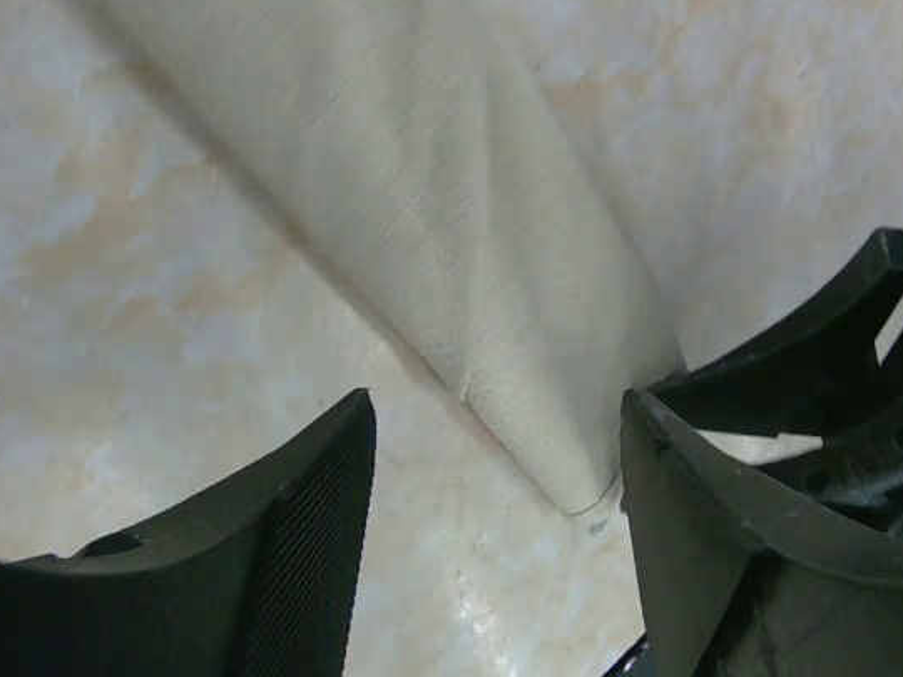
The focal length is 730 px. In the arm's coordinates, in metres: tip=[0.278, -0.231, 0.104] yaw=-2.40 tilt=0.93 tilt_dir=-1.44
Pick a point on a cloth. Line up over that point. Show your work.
Cloth: at (306, 19)
Going straight down, the gripper lands at: (320, 343)
Gap right in the picture ≈ -0.005 m
Gap up in the picture ≈ 0.090 m
Picture right, in the arm's axes = (cos(yaw), sin(yaw)) = (cos(-2.40), sin(-2.40)) = (-0.737, -0.675)
Picture up, in the arm's axes = (-sin(yaw), cos(yaw)) = (0.675, -0.737)
Move = gap right × picture right + gap up × picture up = -0.005 × (-0.737, -0.675) + 0.090 × (0.675, -0.737) = (0.064, -0.063) m
Goal = tip + move = (0.278, -0.231) + (0.064, -0.063) = (0.342, -0.294) m
Length of the move = √(0.064² + (-0.063)²) = 0.090 m
Lined up to begin with (within 0.02 m)? 0.090 ≥ 0.02, so no
